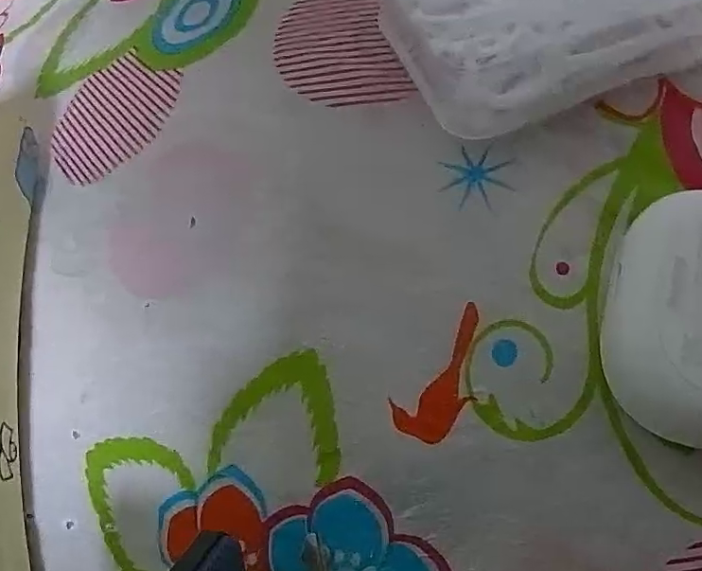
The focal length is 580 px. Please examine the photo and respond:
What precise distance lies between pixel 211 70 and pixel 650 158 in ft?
0.433

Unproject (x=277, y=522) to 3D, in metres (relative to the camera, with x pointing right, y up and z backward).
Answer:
(-0.018, -0.052, -0.123)

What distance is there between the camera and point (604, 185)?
5.01 inches

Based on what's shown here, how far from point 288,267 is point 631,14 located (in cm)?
10.7

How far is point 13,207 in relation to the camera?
162 mm

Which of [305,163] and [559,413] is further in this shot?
[305,163]

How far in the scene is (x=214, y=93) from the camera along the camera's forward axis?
6.71 inches

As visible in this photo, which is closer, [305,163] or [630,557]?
[630,557]

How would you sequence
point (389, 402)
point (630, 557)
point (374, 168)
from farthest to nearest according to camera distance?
point (374, 168)
point (389, 402)
point (630, 557)

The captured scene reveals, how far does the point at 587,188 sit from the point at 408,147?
4.6cm

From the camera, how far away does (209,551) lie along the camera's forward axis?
4.00 inches

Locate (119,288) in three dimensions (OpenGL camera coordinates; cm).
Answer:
(-6.6, 0.1, -15.7)

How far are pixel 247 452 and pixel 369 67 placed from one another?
0.107 m

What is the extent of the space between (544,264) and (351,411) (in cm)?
5.4

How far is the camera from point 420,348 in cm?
12.7

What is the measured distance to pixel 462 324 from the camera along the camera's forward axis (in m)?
0.126

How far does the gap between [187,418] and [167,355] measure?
0.017 metres

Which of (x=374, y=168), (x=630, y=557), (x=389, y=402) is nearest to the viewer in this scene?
(x=630, y=557)

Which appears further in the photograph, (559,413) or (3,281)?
(3,281)

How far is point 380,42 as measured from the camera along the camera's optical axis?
0.525 ft

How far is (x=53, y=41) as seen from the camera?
0.708ft

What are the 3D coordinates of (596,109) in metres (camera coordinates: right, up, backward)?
(0.060, 0.047, -0.135)

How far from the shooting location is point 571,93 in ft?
0.422
